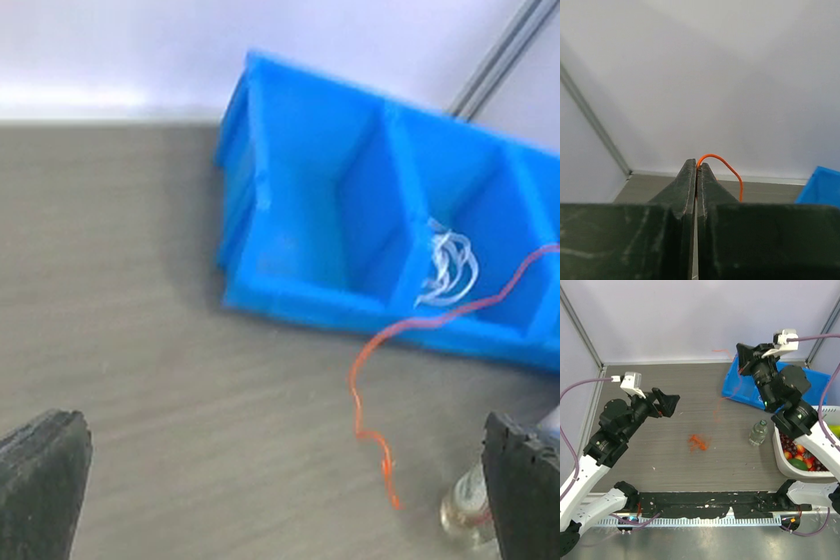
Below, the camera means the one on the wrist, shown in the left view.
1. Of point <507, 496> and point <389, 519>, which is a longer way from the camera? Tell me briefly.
Seen from the camera, of point <507, 496> and point <389, 519> the further one is point <389, 519>.
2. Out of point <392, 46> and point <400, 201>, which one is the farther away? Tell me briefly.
Given point <392, 46> and point <400, 201>, the farther one from the lens is point <392, 46>.
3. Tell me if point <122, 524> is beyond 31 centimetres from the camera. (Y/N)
Y
